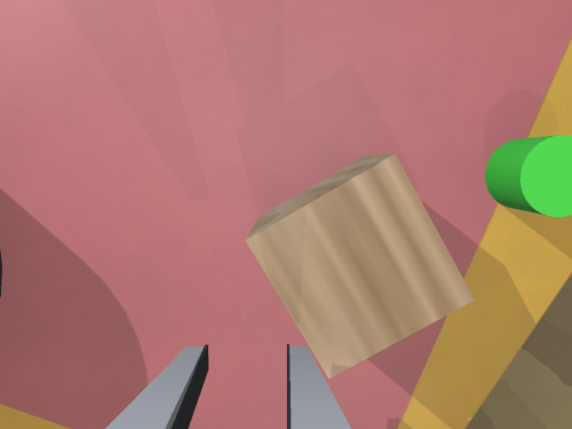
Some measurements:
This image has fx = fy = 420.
| lens-to-pixel 431,163 distance | 135 millimeters |
| camera range to the cap at 533,175 | 114 millimeters |
| the cap at 533,175 to the block at 357,262 straight line | 57 millimeters |
| range to the block at 357,262 | 99 millimeters |
| pixel 561,304 or pixel 300,315 farther away | Pixel 561,304 |
